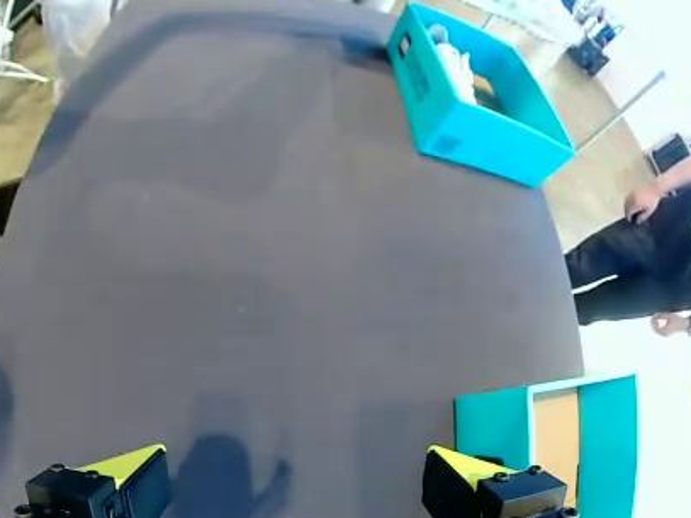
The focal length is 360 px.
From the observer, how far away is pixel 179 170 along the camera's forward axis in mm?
455

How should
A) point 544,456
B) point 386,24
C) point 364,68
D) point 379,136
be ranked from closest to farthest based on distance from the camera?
point 544,456 < point 379,136 < point 364,68 < point 386,24

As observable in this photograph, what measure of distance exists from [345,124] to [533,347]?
1.588 feet

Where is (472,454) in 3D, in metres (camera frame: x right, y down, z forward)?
(0.170, 0.237, 0.384)

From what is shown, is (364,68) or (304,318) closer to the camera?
(304,318)

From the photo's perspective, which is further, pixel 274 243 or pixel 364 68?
pixel 364 68

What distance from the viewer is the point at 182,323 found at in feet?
1.232

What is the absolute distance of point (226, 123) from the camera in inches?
20.20

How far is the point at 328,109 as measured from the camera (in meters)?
0.589

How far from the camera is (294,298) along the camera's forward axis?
1.416ft

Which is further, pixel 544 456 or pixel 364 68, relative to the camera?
pixel 364 68

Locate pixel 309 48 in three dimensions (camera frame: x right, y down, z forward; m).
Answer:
(-0.058, -0.451, 0.663)

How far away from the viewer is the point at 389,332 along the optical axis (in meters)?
0.453

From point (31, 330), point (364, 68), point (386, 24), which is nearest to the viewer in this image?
point (31, 330)

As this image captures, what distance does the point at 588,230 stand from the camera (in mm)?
2132

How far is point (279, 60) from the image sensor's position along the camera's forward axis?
618 mm

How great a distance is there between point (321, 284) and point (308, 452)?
20.7 centimetres

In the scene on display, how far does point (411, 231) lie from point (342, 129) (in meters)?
0.207

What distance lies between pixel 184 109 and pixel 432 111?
40.3 centimetres

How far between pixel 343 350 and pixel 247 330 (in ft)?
0.392

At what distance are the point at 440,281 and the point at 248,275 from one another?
271 millimetres

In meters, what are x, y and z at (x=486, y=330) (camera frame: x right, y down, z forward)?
(0.216, 0.100, 0.506)

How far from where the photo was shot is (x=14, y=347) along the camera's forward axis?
28.8 cm
